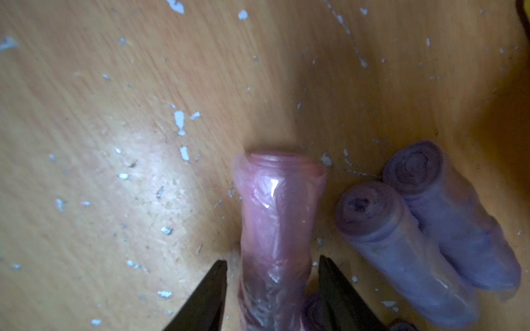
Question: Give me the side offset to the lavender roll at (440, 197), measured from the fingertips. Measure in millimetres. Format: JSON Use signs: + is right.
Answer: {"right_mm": 86}

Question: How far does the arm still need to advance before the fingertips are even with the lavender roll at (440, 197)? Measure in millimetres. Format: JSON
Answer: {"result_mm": 14}

